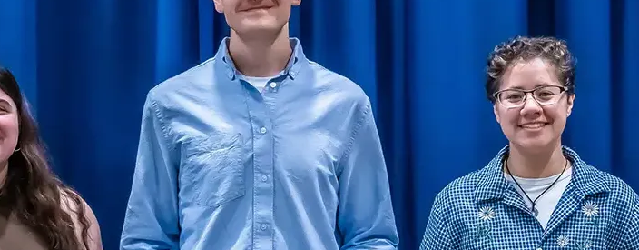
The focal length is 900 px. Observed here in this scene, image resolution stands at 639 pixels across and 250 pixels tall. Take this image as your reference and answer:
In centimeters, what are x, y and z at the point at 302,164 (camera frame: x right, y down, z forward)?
(-4, 9, 215)

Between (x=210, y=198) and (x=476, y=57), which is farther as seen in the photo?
(x=476, y=57)

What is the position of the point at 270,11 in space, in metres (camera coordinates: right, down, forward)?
(-0.11, -0.27, 2.15)

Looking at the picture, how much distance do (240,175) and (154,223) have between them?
0.80 feet

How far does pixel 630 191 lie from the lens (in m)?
2.04

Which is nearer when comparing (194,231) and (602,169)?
(194,231)

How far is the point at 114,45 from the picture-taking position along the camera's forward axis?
2.78 m

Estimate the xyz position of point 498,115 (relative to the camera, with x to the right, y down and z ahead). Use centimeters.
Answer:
(42, -2, 209)

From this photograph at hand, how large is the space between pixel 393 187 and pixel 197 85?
0.72 m

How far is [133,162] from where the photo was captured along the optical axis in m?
2.74

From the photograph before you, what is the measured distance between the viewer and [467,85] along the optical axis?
2608 mm

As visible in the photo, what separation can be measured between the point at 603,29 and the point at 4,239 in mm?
1714

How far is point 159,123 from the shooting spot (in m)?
2.23

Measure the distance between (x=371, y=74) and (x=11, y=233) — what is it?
1.06 metres

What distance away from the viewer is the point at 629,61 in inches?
102

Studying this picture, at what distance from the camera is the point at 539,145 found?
6.55 feet

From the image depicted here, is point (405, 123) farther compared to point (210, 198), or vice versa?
point (405, 123)

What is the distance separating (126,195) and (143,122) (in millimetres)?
530

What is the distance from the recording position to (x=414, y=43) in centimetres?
268

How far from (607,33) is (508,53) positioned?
60cm

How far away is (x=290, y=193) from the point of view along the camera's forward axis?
213 cm
